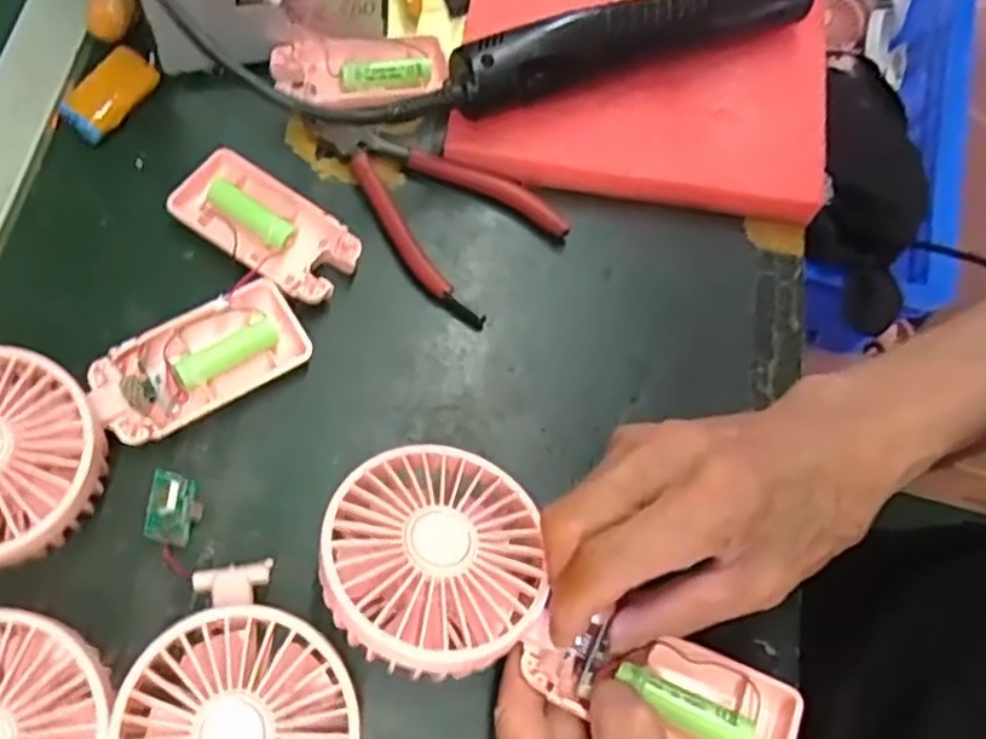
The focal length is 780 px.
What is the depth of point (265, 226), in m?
0.386
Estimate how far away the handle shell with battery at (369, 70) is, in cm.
42.2
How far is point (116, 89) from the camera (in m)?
0.405
